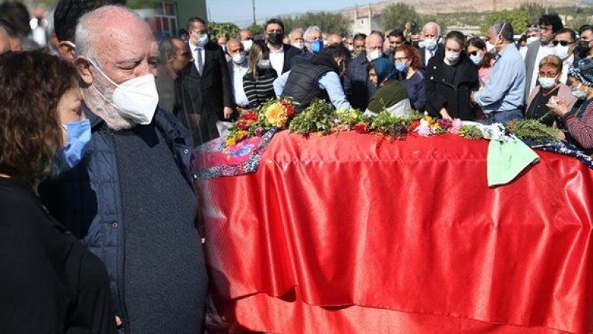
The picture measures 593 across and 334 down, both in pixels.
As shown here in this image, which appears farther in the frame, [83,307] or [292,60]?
[292,60]

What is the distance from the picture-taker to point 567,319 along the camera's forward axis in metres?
3.18

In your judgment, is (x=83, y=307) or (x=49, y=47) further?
(x=49, y=47)

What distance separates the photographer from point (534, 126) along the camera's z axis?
11.5 feet

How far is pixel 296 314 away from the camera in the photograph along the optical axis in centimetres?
362

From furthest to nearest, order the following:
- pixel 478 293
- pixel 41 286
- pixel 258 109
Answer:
pixel 258 109
pixel 478 293
pixel 41 286

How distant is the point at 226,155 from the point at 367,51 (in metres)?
4.94

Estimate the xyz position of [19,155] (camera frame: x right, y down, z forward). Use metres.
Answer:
(-0.69, -0.03, 1.39)

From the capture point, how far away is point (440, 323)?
3395 millimetres

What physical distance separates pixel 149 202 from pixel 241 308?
1.97 metres

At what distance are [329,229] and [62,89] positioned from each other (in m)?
2.23

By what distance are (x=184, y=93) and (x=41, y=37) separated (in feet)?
8.79

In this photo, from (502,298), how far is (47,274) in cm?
272

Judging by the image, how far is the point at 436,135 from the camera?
3.53 m

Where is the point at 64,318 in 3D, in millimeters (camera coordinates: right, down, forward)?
(-577, 378, 1392)

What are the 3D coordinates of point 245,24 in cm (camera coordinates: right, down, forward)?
(-445, -1251, 4894)

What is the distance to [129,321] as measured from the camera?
1.87 metres

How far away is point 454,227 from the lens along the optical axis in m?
3.35

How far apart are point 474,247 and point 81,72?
244cm

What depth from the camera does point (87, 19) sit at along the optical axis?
185 centimetres

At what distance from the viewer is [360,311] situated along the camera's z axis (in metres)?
3.52

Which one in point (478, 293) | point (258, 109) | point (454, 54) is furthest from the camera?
point (454, 54)
